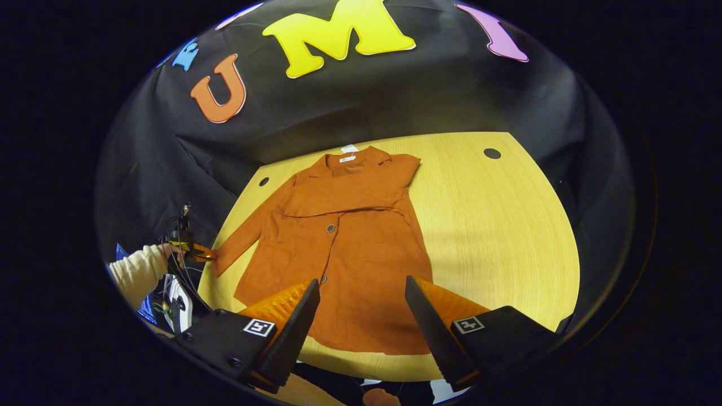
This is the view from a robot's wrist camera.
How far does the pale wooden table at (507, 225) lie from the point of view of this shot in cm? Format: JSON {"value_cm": 28.5}
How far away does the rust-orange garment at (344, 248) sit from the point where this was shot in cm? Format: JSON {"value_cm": 37.0}
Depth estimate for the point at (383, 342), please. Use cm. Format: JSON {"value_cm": 22.1}
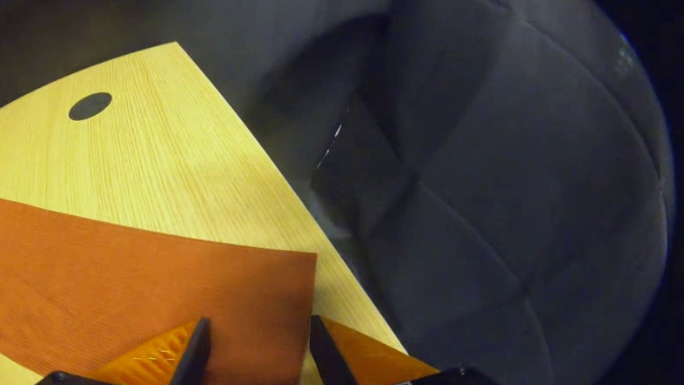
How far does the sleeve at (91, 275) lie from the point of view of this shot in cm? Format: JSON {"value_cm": 11.1}
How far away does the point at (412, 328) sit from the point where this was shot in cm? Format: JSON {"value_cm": 55.8}
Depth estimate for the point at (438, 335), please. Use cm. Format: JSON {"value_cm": 51.1}
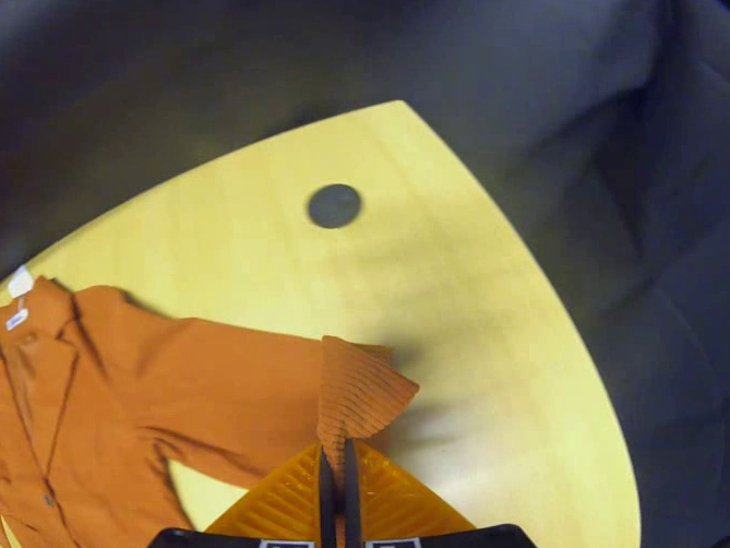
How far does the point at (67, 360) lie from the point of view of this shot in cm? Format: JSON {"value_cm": 26.0}
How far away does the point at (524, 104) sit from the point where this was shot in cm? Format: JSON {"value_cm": 37.3}
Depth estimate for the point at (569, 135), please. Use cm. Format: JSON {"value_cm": 41.9}
